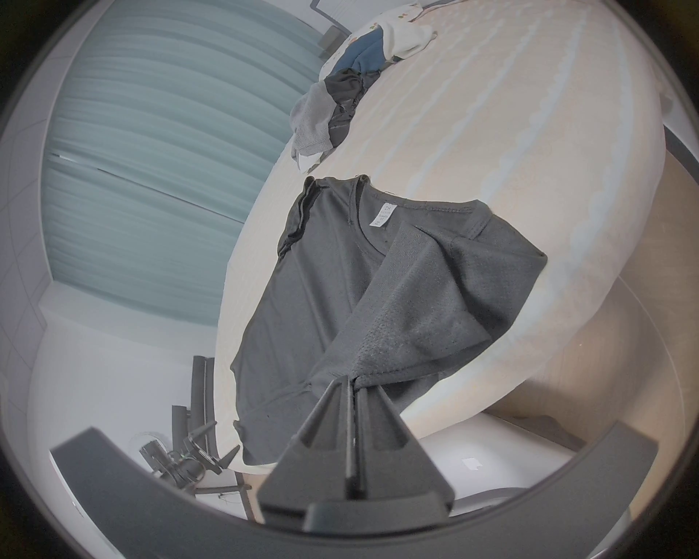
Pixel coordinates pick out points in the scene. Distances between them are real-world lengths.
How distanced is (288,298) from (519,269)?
314 millimetres

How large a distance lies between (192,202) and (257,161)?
662mm

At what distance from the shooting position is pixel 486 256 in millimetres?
102

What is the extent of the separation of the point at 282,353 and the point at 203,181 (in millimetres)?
1638

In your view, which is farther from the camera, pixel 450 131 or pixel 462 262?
pixel 450 131

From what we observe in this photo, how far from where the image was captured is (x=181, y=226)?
1307 mm

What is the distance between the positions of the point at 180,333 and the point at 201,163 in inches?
80.72

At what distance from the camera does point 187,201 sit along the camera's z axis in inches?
47.33

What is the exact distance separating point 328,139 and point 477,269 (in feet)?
1.322

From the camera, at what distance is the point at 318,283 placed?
0.262 meters

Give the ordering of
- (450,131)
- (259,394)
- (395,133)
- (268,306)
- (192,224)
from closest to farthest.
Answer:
1. (450,131)
2. (395,133)
3. (259,394)
4. (268,306)
5. (192,224)

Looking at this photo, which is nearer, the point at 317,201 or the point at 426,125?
the point at 426,125

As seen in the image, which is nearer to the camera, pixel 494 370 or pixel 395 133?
pixel 494 370

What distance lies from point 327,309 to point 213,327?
2943mm

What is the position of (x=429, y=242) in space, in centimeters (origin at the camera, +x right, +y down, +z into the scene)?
(5.8, -2.7, 13.0)

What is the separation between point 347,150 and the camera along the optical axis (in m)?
0.329

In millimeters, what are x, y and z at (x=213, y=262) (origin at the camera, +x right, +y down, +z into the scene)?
(-1402, -178, 1687)

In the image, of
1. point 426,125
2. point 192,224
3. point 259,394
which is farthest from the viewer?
point 192,224

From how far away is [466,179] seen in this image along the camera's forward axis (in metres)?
0.137

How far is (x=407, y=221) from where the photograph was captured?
6.91 inches

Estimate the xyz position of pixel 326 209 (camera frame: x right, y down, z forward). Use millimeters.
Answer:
(-38, -115, 299)

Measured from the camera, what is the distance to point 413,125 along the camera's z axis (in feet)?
0.675

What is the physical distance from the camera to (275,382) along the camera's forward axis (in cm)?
27.9
